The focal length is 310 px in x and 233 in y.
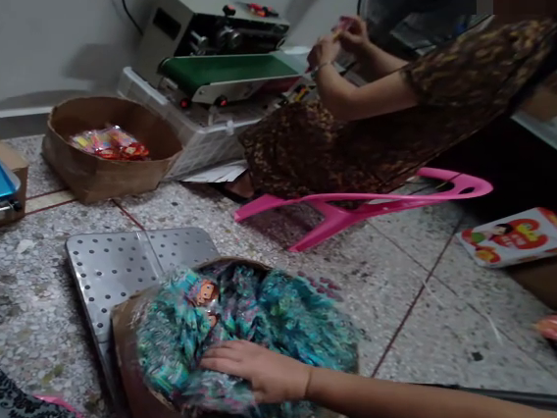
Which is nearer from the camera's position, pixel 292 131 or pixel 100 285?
pixel 100 285

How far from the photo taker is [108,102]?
919 mm

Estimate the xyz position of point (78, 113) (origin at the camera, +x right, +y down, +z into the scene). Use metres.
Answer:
(-0.559, -0.384, 0.850)

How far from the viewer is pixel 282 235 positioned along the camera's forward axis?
1.389 m

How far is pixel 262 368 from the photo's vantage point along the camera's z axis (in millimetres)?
338

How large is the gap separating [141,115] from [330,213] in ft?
2.536

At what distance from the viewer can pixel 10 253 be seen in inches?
24.26

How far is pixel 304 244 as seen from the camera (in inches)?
53.57

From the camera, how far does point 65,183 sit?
0.868 m

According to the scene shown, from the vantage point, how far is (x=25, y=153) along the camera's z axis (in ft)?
2.835

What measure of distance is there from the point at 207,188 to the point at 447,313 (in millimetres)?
1389

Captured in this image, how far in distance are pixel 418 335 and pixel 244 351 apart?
4.479 feet

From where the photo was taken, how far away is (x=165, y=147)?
1.027 meters

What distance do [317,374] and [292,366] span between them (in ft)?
0.087

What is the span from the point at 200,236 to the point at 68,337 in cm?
52.2

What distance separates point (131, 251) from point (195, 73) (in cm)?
73.6

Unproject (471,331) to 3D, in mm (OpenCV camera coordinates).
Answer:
(869, 791, 1793)

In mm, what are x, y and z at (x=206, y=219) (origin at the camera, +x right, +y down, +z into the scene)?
(-254, 41, 1171)

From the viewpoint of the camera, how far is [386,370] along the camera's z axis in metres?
1.209

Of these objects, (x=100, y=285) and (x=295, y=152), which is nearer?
(x=100, y=285)
